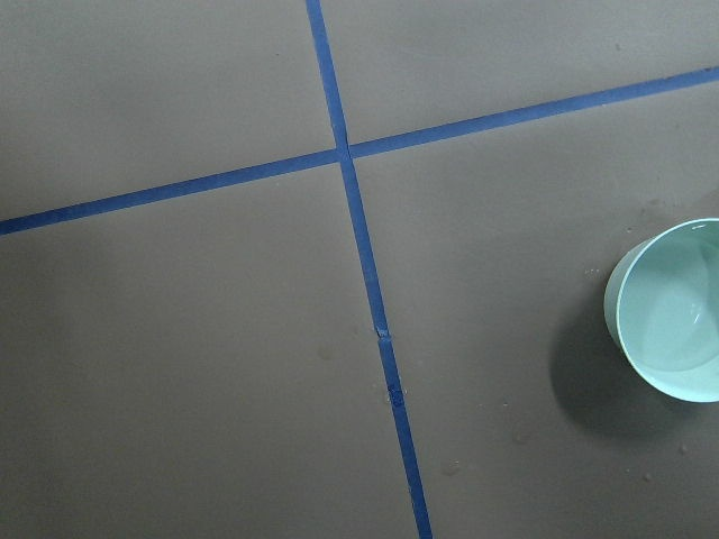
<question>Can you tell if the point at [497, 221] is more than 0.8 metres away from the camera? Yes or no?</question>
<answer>No</answer>
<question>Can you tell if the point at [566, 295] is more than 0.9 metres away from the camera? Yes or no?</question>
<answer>No</answer>
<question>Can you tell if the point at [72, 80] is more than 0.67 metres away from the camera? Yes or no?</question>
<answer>No</answer>
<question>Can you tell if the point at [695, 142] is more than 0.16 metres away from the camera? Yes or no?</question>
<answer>Yes</answer>
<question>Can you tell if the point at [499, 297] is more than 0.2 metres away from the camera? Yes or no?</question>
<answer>Yes</answer>
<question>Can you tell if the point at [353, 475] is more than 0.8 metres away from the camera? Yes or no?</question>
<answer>No</answer>
